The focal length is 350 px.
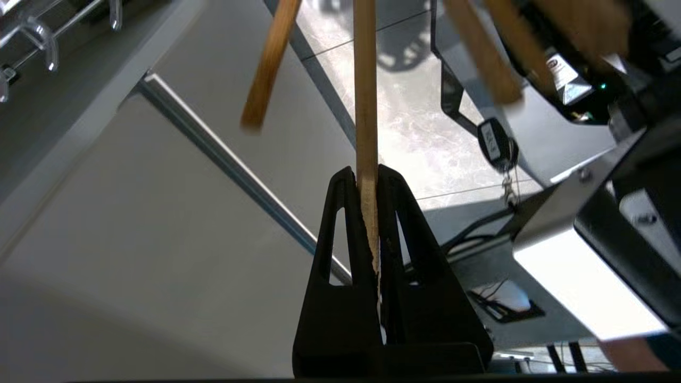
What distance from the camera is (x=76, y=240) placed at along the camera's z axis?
29.6cm

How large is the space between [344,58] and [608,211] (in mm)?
691

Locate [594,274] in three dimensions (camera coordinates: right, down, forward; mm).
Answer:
(200, 61, 268)

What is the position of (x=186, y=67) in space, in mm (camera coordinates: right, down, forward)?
(-203, -171, 450)

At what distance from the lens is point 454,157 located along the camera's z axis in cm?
101.3

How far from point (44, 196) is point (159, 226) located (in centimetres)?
10.5

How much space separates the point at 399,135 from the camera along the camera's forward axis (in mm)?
978

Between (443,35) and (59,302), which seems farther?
(443,35)

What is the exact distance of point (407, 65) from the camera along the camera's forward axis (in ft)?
2.65

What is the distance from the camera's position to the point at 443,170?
3.474 feet

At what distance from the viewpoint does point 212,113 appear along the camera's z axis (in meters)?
0.47

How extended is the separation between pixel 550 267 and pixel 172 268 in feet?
1.21

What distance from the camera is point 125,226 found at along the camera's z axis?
337 mm

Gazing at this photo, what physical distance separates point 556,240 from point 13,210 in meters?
0.42

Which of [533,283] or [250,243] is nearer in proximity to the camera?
[533,283]

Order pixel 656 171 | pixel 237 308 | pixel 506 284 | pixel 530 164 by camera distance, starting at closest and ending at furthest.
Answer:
pixel 656 171 → pixel 506 284 → pixel 237 308 → pixel 530 164

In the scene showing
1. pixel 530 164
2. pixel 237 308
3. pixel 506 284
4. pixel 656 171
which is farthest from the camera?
pixel 530 164

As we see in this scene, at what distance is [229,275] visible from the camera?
44.2 cm

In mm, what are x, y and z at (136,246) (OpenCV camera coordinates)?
(-205, 49, 343)

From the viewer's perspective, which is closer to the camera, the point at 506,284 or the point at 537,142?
the point at 506,284

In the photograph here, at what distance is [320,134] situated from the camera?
2.494ft

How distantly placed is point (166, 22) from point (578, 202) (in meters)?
0.50

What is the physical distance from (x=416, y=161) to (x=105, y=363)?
35.62 inches
